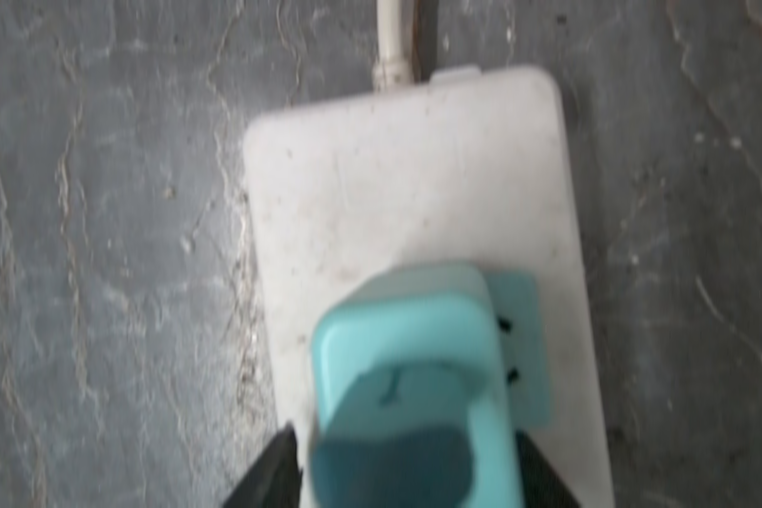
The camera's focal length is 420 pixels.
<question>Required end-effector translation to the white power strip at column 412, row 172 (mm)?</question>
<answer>right by 4, up by 51, forward by 30</answer>
